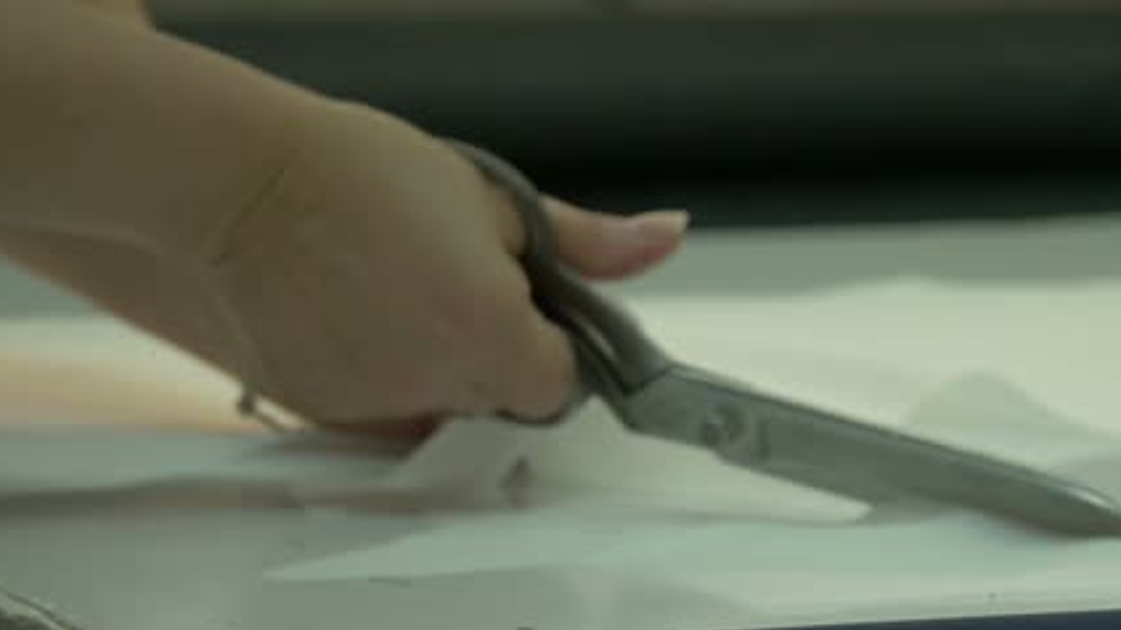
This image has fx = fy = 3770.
I'd like the distance from the camera to the scissors handle at (571, 295). I need it in millimeters. 1122
I'd like to know the distance between the scissors handle at (571, 295) and the scissors at (777, 419). I need it in millimeters. 80
